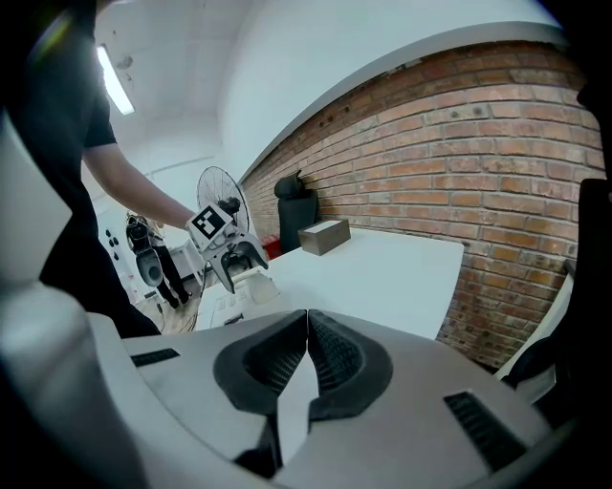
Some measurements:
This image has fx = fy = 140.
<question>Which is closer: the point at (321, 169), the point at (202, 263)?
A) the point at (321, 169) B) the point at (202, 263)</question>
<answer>A</answer>
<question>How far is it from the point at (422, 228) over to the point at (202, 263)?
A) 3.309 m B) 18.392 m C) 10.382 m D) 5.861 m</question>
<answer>A</answer>
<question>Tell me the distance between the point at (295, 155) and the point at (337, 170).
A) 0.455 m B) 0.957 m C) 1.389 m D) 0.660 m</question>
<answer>A</answer>
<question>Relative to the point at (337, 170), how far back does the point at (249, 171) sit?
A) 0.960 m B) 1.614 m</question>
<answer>A</answer>
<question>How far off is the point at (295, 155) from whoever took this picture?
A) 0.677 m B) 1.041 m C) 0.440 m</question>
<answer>B</answer>
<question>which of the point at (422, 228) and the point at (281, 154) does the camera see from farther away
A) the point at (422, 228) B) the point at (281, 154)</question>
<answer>B</answer>
